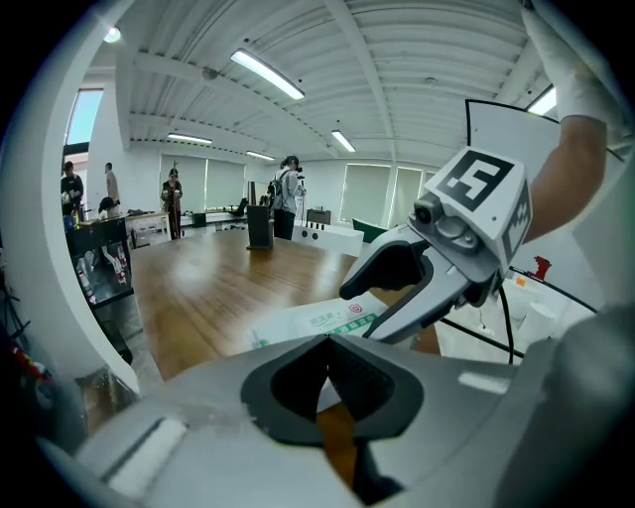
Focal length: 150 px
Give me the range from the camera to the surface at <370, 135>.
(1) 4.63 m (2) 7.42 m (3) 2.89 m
3
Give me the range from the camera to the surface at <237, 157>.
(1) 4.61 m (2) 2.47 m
1
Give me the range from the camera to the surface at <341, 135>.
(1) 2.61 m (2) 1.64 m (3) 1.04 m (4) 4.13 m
1
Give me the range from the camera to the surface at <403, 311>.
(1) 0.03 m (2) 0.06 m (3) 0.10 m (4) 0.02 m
3
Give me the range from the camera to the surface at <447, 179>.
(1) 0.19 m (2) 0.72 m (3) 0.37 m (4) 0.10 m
4
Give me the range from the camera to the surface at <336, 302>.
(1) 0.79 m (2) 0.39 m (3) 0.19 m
3
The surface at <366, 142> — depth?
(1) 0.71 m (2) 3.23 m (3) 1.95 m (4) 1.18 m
2
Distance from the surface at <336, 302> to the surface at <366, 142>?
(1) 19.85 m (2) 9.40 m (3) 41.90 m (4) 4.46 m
4
